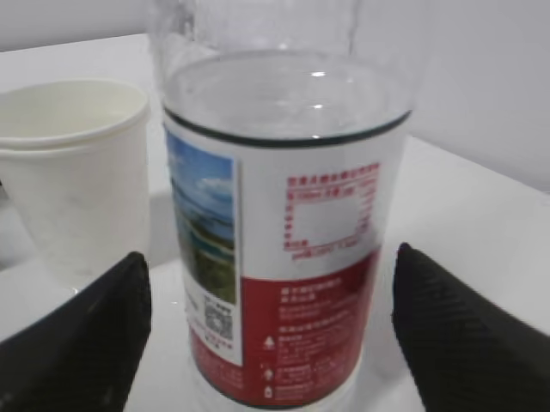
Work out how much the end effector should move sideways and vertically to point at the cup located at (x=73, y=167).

left 90 mm / up 2 mm

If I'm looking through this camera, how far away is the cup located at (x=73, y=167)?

195 mm

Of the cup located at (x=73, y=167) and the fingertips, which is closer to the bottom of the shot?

the fingertips

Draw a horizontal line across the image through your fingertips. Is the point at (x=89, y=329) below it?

yes

